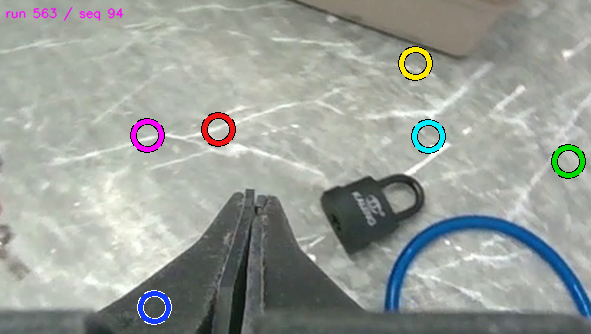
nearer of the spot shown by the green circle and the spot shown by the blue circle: The spot shown by the blue circle
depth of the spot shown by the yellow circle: 63.7 cm
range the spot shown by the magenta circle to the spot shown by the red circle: 6.7 cm
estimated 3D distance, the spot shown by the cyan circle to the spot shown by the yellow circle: 8.4 cm
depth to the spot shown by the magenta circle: 57.4 cm
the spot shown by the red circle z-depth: 58.4 cm
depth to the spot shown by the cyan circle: 60.2 cm
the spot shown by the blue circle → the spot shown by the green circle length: 59.6 cm
